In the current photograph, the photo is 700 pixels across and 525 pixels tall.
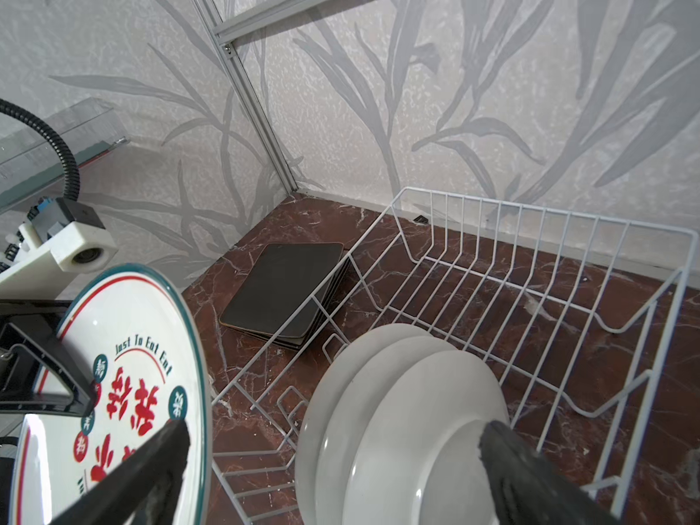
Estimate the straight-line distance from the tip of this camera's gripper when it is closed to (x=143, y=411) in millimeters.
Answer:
122

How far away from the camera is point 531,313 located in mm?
423

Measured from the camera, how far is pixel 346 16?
1.588ft

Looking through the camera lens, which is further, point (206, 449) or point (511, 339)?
point (511, 339)

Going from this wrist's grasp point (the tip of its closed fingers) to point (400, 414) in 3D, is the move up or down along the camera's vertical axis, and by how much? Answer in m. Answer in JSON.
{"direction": "down", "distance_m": 0.050}

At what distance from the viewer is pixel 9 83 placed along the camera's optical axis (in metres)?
0.471

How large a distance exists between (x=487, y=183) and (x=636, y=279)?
0.230 m

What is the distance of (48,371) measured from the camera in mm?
194

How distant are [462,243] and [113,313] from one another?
51.3 centimetres

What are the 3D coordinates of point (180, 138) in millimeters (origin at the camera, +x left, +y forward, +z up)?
(408, 682, 279)

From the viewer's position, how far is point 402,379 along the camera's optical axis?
22.4 cm

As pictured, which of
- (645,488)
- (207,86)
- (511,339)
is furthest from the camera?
(207,86)

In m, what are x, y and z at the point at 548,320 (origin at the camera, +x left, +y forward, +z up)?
(-0.262, 0.411, -0.072)

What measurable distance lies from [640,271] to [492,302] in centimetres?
18.7

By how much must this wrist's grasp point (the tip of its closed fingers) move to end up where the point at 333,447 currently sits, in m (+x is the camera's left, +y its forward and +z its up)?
(0.005, 0.117, -0.073)

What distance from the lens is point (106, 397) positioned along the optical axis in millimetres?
174

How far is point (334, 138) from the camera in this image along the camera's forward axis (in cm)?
68.7

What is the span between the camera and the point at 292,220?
776mm

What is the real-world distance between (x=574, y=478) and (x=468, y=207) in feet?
1.320

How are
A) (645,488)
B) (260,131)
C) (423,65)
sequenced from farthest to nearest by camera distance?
(260,131) → (423,65) → (645,488)

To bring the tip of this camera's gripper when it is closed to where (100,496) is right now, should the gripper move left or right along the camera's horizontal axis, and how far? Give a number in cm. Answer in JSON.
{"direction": "left", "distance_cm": 4.6}

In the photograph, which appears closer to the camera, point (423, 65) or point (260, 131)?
point (423, 65)

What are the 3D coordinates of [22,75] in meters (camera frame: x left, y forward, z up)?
(0.572, 0.480, 0.308)

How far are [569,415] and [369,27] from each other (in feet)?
1.843

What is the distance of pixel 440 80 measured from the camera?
1.511 ft

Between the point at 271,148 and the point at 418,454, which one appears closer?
the point at 418,454

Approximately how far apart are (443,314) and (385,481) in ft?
0.960
